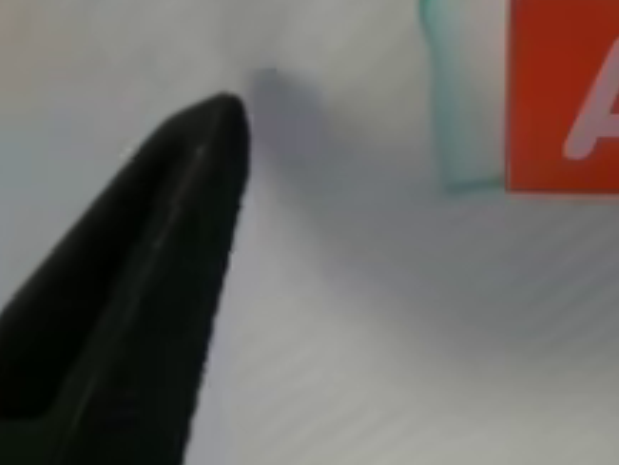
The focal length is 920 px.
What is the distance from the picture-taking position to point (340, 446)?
0.569ft

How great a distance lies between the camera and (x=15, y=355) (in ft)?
0.299

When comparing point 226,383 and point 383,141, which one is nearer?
point 383,141

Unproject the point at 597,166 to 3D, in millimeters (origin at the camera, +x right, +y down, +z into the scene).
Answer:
(37, -8, 115)

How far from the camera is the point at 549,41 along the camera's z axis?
10.6cm

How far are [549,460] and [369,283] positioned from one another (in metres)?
0.051

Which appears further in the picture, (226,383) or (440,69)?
(226,383)

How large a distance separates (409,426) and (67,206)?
2.73 inches

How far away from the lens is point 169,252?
10.1 cm

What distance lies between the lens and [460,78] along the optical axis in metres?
0.126

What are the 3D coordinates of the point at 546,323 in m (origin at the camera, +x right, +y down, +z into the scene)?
(0.039, 0.015, 0.149)

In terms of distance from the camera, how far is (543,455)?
16.7cm

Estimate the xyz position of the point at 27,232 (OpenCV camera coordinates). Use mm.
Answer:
(-43, 0, 154)

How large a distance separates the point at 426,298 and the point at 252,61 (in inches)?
1.88

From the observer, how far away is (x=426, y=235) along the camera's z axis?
143mm

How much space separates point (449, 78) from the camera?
0.126m

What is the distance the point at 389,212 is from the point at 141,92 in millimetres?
40

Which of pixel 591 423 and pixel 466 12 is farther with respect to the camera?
pixel 591 423

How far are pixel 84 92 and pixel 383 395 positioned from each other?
71 mm

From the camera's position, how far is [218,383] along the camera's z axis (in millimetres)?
168

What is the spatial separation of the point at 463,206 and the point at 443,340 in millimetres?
27
